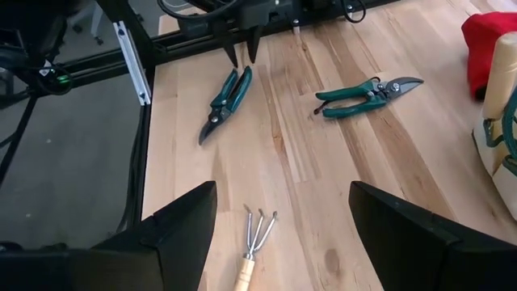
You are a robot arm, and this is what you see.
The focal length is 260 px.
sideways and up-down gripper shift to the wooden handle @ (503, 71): 182 mm right, 38 mm up.
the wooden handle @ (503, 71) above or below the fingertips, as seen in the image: Above.
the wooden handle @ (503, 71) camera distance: 209 mm.
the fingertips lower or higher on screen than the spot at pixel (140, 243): Higher.
